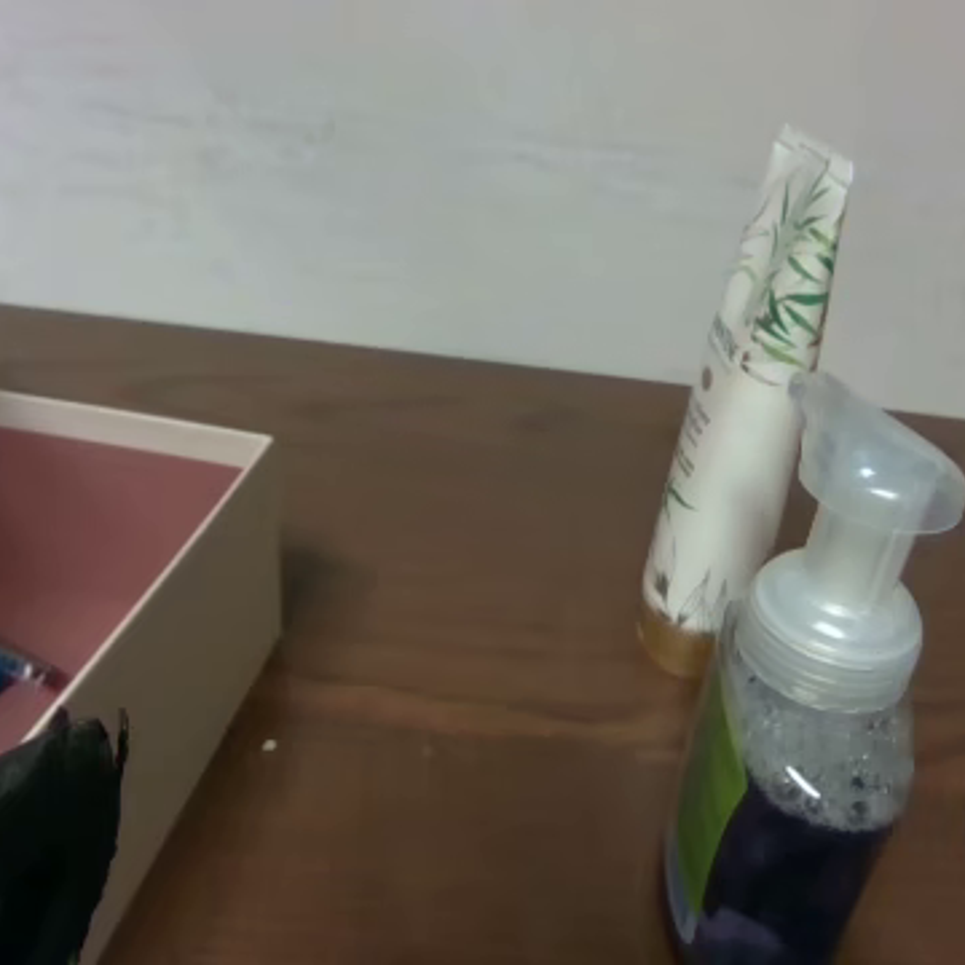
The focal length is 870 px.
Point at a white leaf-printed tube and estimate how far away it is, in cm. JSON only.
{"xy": [730, 470], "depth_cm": 30.8}
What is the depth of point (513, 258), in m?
0.57
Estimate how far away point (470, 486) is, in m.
0.47
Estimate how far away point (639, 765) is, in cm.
31.5
